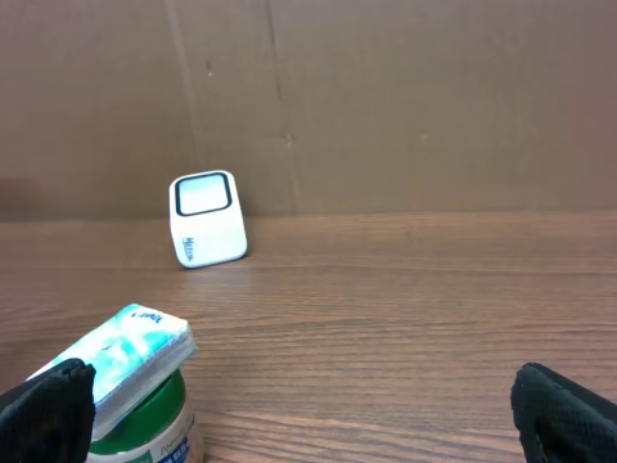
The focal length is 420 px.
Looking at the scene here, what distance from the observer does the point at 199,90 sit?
61.0 centimetres

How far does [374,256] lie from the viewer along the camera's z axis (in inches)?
20.19

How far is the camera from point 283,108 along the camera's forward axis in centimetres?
59.6

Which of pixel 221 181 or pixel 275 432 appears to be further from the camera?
pixel 221 181

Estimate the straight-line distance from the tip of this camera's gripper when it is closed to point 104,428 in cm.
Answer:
16.6

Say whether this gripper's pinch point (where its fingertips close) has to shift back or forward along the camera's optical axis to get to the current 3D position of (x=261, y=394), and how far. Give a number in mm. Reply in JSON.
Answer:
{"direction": "forward", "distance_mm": 241}

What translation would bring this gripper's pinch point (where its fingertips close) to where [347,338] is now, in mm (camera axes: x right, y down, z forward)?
(35, 64, 288)

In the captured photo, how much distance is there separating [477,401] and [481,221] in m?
0.319

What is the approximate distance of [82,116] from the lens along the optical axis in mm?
672

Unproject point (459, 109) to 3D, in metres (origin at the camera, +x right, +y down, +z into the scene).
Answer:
(0.200, -0.161, 0.547)

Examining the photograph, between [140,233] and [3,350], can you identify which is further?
[140,233]

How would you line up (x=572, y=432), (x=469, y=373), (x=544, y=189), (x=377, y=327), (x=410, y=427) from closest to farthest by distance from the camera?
(x=572, y=432), (x=410, y=427), (x=469, y=373), (x=377, y=327), (x=544, y=189)

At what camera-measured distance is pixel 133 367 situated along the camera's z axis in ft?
0.714

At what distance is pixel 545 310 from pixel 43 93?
30.25 inches

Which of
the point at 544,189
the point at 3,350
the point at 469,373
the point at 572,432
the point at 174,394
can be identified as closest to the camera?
the point at 572,432

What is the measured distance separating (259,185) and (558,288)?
0.430 metres

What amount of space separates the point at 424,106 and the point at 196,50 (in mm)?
328

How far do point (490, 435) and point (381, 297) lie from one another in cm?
17.8

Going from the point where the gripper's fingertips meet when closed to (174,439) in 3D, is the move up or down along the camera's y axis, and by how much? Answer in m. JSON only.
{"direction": "down", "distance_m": 0.087}

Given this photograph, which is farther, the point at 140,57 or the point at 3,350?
the point at 140,57

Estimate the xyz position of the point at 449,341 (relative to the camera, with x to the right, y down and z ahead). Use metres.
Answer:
(0.124, 0.097, 0.365)

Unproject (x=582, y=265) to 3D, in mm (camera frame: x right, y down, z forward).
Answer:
(299, 37, 446)

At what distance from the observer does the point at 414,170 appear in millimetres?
596

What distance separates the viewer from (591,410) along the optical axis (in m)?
0.070

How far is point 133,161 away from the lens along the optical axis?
0.689 m

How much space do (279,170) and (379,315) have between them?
0.312 metres

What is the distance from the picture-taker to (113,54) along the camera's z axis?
2.015 ft
